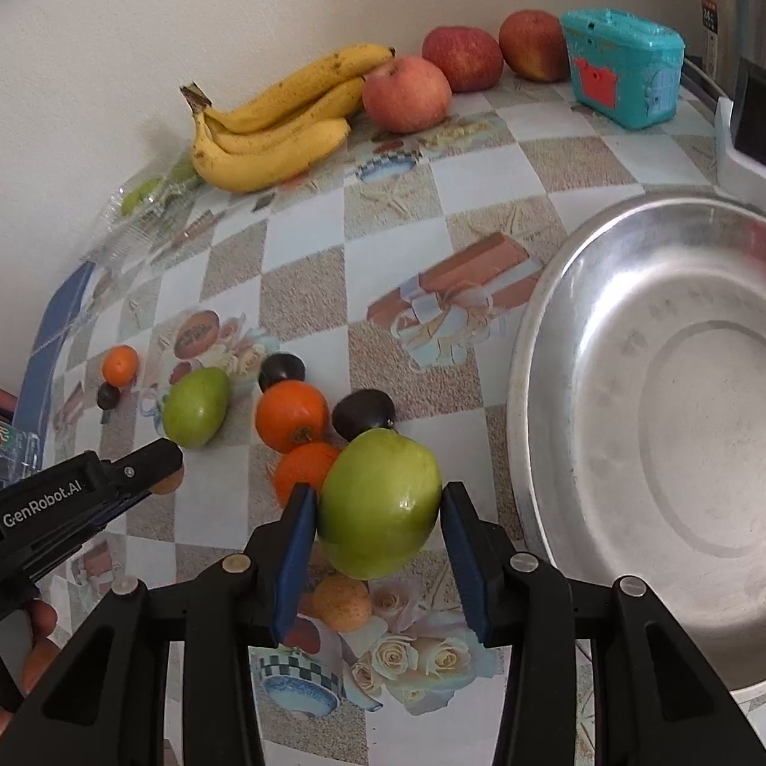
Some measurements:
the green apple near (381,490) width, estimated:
3.6 cm.
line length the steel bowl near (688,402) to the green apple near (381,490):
14.6 cm.
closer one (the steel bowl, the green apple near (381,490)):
The green apple.
